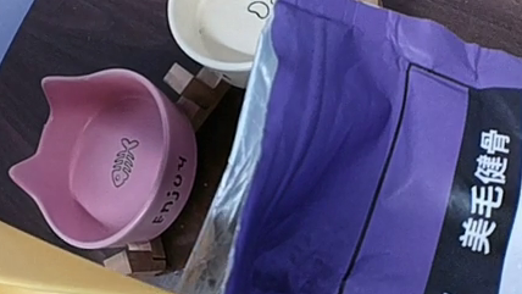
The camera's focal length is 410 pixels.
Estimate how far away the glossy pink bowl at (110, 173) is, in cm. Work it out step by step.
Actual size ≈ 12.3 cm
Edge pixels: (76, 246), (139, 74)
Size in pixels = sqrt((139 - 76)^2 + (246 - 74)^2) = 183 px
Depth = focal length * actual size / size in pixels = 410 * 12.3 / 183 = 27.6 cm
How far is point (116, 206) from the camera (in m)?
0.293
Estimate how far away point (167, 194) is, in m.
0.256
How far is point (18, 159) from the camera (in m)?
0.402
